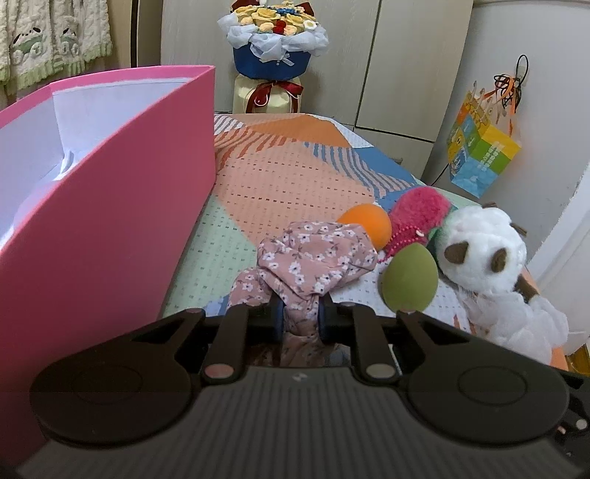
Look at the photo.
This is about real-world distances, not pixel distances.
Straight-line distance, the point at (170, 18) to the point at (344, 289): 95.1 cm.
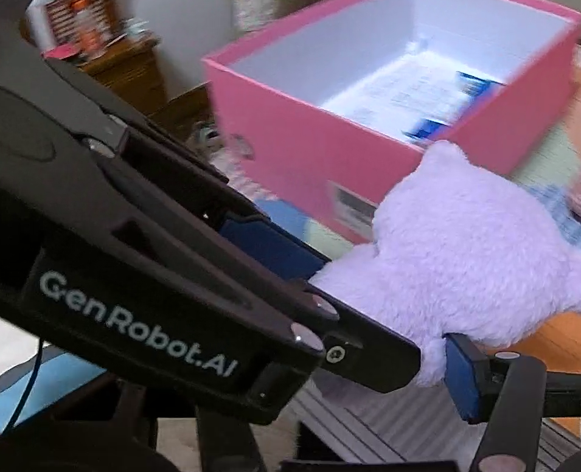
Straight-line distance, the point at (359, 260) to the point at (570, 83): 37.5 cm.
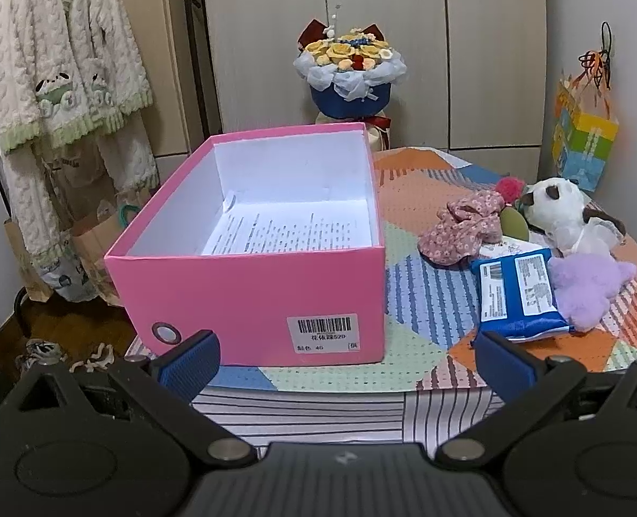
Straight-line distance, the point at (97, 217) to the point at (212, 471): 134.3 cm.
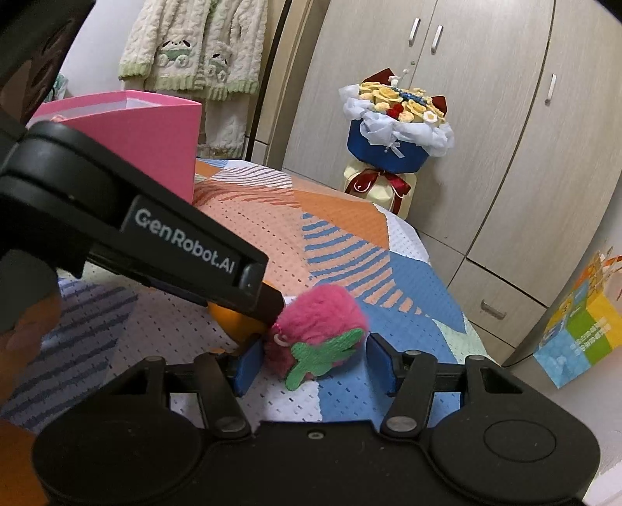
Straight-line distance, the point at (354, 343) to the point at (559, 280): 89.5 cm.
